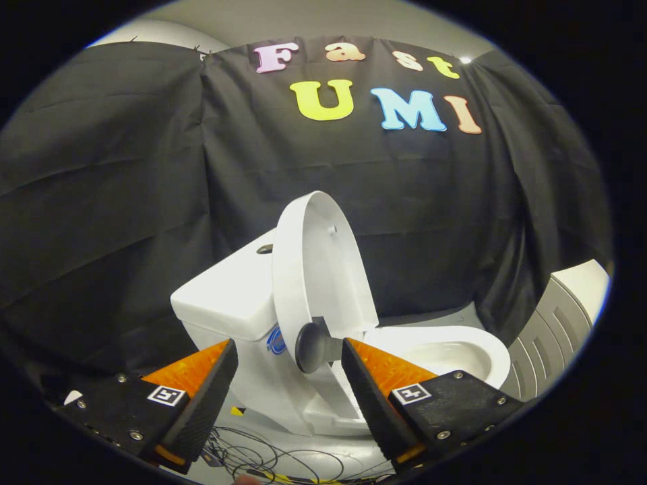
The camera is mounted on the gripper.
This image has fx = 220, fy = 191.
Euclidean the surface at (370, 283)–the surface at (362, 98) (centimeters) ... 111.5
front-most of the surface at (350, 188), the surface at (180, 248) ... surface at (180, 248)
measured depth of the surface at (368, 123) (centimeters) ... 92.4
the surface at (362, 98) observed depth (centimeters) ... 89.7
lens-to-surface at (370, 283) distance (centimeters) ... 111.7
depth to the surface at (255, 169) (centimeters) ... 100.7
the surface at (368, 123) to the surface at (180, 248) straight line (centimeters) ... 110.9
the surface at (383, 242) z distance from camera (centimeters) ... 104.8
